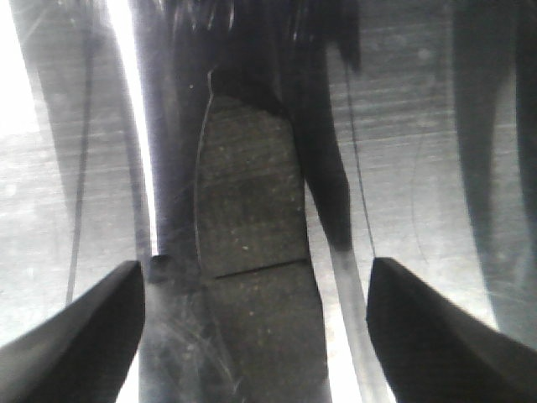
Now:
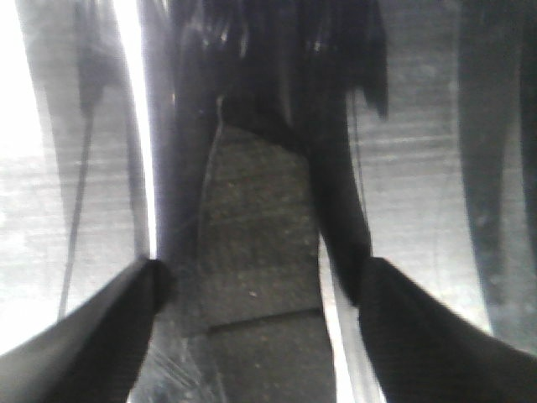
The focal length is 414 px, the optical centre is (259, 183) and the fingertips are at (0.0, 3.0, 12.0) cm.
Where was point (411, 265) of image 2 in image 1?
[390, 220]
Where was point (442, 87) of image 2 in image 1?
[413, 55]
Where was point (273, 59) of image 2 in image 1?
[255, 33]
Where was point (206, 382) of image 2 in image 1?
[206, 335]
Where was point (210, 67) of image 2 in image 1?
[199, 44]
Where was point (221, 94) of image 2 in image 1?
[211, 68]
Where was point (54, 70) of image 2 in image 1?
[57, 51]
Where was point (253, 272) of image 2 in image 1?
[245, 228]
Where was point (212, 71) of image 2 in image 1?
[202, 48]
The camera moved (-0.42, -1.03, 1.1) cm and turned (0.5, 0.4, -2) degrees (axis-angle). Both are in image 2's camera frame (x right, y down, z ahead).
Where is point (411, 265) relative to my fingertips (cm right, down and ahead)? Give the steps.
In image 1: (390, 220)
Lens distortion: small
Without the rotation = (390, 220) rotated by (-0.5, -0.4, 2) degrees = (386, 228)
Disparity in y = 228 - 265 = -37 px
Pixels from centre = 228 - 183 = 45 px
Depth = (focal length × move down - pixels from centre × move ahead) / disparity = (414 × (-1.03) - 45 × 1.1) / (-37) = (-426.42 - 49.5) / (-37) = -475.92 / (-37) = 12.9 cm
Right of the camera = (x - centre x) × depth / focal length = (411 - 259) × 12.9 / 414 = 4.7 cm
Down from the camera = (y - centre y) × depth / focal length = (265 - 183) × 12.9 / 414 = 2.6 cm
From the fingertips = (right, down, depth) - fingertips = (4.7, 2.6, 12.9) - (0.0, 3.0, 12.0) = (4.7, -0.4, 0.9) cm
Between the fingers? maybe
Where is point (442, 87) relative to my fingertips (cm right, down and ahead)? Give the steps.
In image 1: (413, 55)
Lens distortion: small
Without the rotation = (413, 55) rotated by (-0.5, -0.4, 2) degrees = (414, 65)
Disparity in x = 414 - 442 = -28 px
Pixels from centre = 414 - 259 = 155 px
Depth = (focal length × move right - pixels from centre × move ahead) / disparity = (414 × (-0.42) - 155 × 1.1) / (-28) = (-173.88 - 170.5) / (-28) = -344.38 / (-28) = 12.3 cm
Right of the camera = (x - centre x) × depth / focal length = (442 - 259) × 12.3 / 414 = 5.4 cm
Down from the camera = (y - centre y) × depth / focal length = (87 - 183) × 12.3 / 414 = -2.9 cm
From the fingertips = (right, down, depth) - fingertips = (5.4, -2.9, 12.3) - (0.0, 3.0, 12.0) = (5.4, -5.9, 0.3) cm
Between the fingers? no
